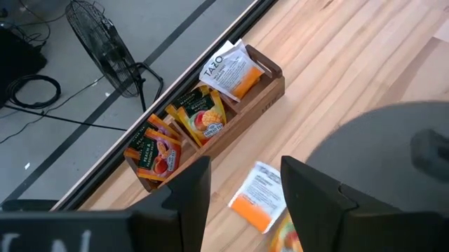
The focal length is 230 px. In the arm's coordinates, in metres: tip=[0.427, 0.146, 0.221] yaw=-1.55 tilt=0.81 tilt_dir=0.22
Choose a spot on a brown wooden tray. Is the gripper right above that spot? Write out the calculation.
Brown wooden tray: pixel (259, 105)
Where the gripper would land: (268, 211)
Offset right in the picture ≈ 0.001 m
Offset up in the picture ≈ 0.141 m
Picture right, in the arm's axes = (cos(yaw), sin(yaw)) = (cos(-1.55), sin(-1.55)) = (0.021, -1.000)
Picture up, in the arm's axes = (-sin(yaw), cos(yaw)) = (1.000, 0.021)
Move = offset right × picture right + offset up × picture up = 0.001 × (0.021, -1.000) + 0.141 × (1.000, 0.021) = (0.141, 0.002) m
Target = tip + move = (0.427, 0.146) + (0.141, 0.002) = (0.568, 0.148) m
Length of the move = √(0.141² + 0.002²) = 0.141 m
Lined up (within 0.02 m)? 0.141 ≥ 0.02, so no
